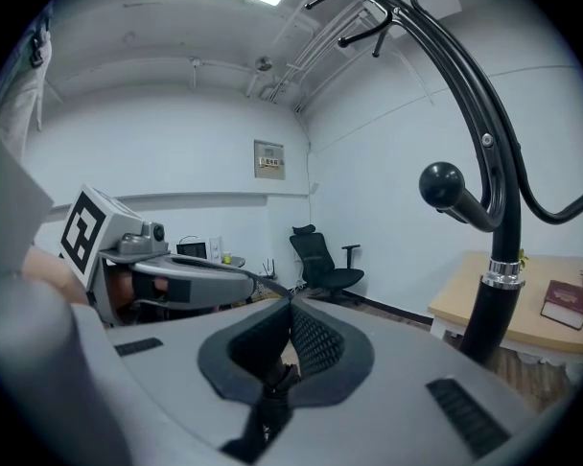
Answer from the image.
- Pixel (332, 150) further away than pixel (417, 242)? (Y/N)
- Y
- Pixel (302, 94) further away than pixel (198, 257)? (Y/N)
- Y
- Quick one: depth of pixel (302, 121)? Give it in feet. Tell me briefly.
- The distance between the lens and pixel (302, 121) is 6.7 ft.
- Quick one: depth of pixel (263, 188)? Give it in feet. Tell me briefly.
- From where the picture was taken, pixel (263, 188) is about 5.9 ft away.
